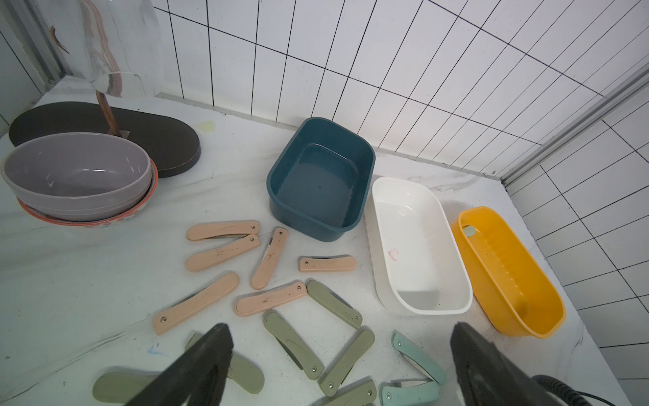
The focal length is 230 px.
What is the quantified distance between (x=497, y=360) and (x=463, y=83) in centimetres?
60.0

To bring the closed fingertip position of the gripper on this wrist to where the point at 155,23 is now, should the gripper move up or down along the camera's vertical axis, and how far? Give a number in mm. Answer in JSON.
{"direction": "up", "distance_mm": 203}

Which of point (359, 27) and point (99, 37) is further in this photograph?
point (359, 27)

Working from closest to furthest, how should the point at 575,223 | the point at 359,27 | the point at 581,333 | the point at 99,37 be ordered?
the point at 99,37 < the point at 359,27 < the point at 581,333 < the point at 575,223

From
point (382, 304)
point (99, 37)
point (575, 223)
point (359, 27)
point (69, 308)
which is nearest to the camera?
point (99, 37)

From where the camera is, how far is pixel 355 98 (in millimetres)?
530

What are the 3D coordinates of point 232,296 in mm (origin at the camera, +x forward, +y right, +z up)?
(308, -140, -117)

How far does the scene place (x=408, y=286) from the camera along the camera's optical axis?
419 mm

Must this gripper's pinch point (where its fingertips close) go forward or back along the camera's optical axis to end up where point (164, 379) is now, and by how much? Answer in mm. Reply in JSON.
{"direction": "back", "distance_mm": 30}

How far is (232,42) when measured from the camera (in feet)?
1.380

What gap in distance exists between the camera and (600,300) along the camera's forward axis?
1.866 feet

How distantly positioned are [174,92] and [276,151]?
242mm

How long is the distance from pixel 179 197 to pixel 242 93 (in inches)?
10.23

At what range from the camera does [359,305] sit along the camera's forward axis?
14.40 inches

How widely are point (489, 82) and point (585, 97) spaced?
0.944 ft

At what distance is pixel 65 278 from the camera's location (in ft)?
0.846

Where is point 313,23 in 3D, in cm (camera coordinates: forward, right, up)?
(41.2, -4.1, 30.6)

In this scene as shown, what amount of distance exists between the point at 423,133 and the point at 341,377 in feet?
1.842

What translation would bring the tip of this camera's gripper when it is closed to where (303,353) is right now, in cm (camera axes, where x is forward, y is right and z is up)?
(20.0, -4.2, -13.1)

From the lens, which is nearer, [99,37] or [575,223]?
[99,37]

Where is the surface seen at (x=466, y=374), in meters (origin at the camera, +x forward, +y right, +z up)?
(0.083, 0.047, -0.058)

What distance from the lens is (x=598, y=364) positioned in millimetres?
492

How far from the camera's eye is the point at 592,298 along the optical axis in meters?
0.581

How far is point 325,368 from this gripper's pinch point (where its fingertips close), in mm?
259

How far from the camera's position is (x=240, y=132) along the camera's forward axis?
1.523 ft

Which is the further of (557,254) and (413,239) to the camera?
(557,254)

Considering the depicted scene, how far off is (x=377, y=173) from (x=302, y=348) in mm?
383
